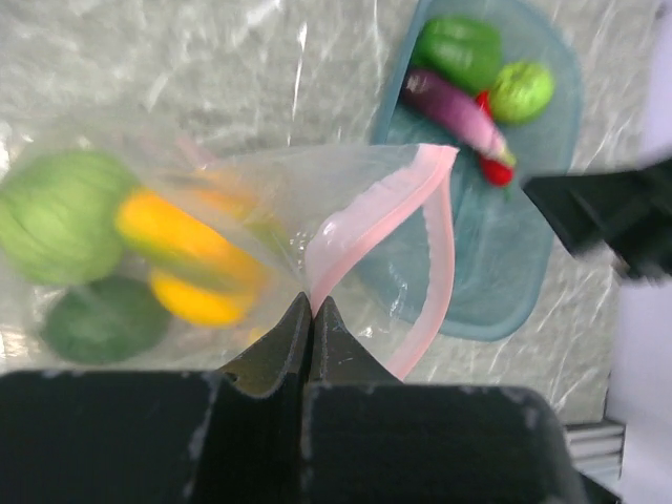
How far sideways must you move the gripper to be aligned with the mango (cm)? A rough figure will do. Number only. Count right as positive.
-11
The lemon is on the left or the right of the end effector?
left
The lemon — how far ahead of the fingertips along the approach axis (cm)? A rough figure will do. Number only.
9
